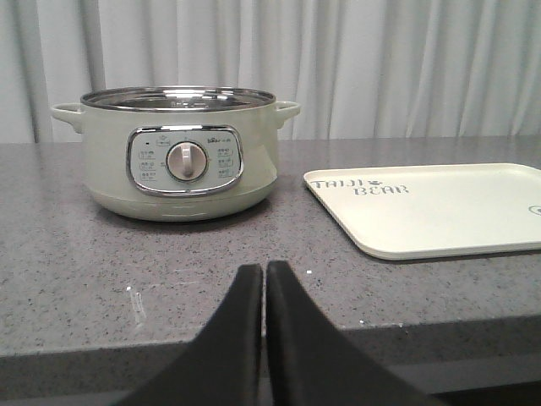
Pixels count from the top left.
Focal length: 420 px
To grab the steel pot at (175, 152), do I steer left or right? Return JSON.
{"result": "left"}
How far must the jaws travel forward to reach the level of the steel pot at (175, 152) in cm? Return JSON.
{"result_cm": 30}
